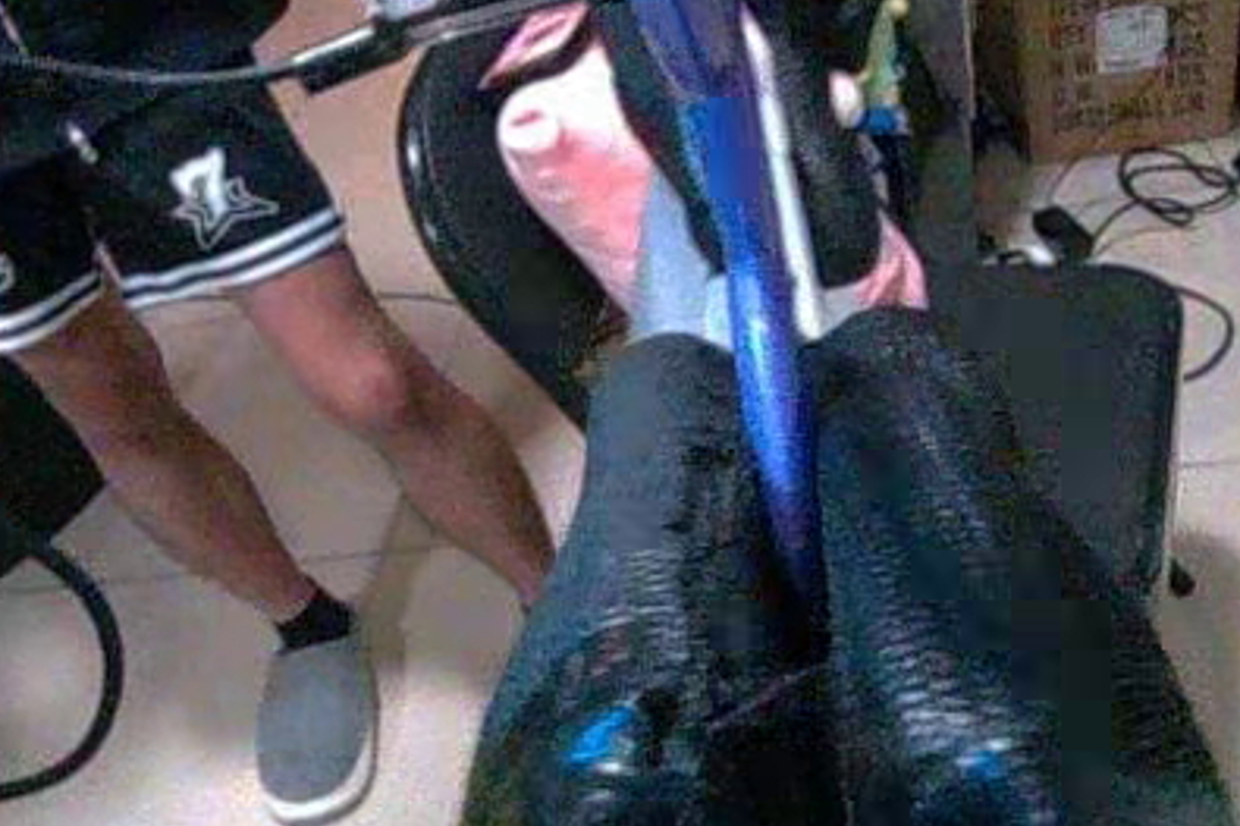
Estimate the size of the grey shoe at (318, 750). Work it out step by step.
True size: about 16.9 cm
Endpoints: (318, 645), (318, 824)
Apparent size = 824 - 645 = 179 px
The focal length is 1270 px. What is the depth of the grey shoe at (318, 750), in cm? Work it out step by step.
Distance = focal length * true size / apparent size = 1270 * 16.9 / 179 = 119.9 cm
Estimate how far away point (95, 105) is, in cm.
87.6
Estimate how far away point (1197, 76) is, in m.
1.712
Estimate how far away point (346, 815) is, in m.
1.115
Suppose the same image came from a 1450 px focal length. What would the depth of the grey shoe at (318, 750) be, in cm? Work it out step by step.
Distance = focal length * true size / apparent size = 1450 * 16.9 / 179 = 136.9 cm
